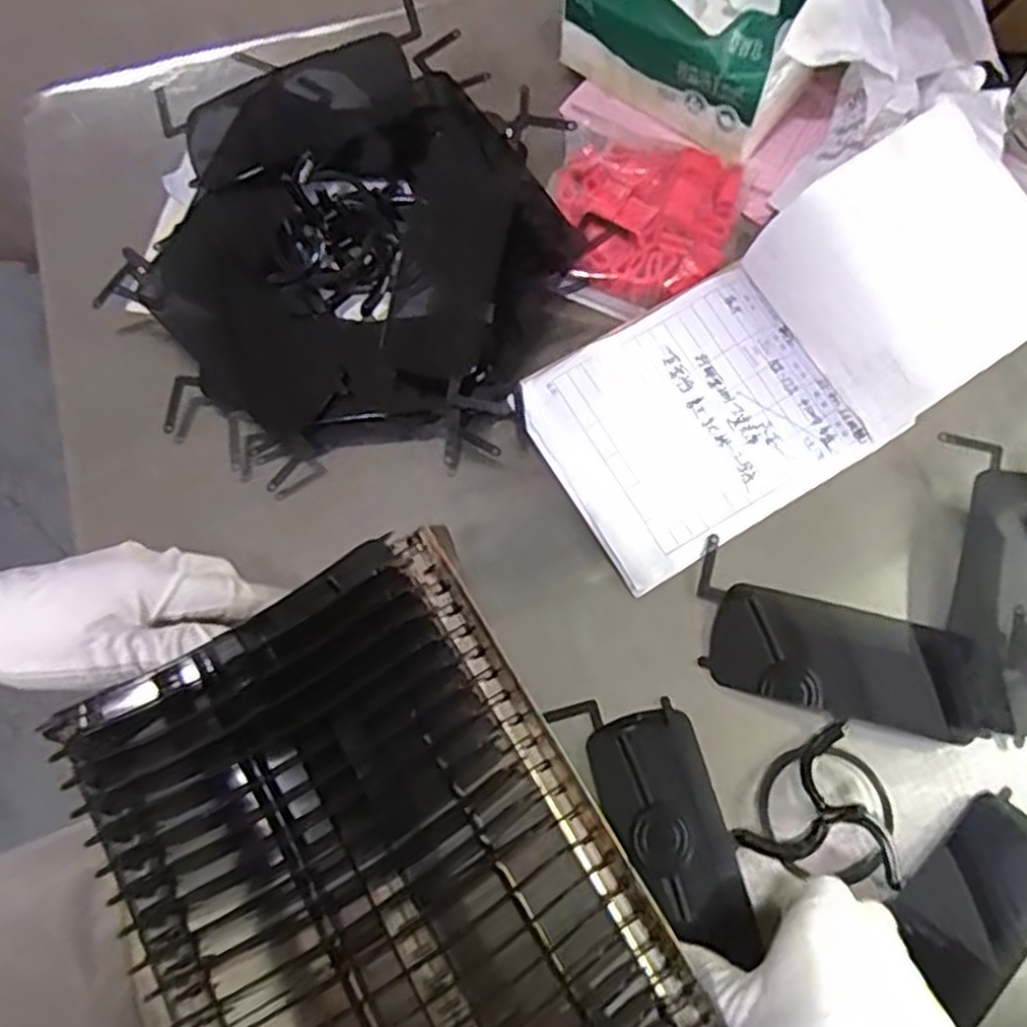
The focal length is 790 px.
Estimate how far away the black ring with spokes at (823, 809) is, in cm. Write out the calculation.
Edges: (843, 721), (844, 883)
Physical size ≈ 8.5 cm
Apparent size = √((844 - 843)² + (883 - 721)²) = 162 px
Depth = focal length × physical size / apparent size = 790 × 8.5 / 162 = 41.5 cm
